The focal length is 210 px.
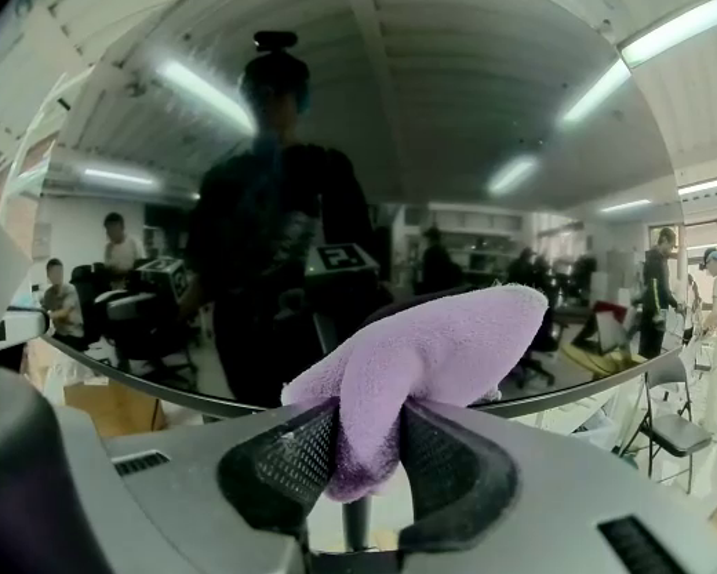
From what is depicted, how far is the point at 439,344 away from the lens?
93mm

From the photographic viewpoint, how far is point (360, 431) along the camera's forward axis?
0.287 feet

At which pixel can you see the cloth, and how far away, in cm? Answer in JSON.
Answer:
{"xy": [412, 359], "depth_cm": 9.2}

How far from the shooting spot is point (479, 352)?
3.63 inches

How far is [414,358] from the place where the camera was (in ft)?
0.30
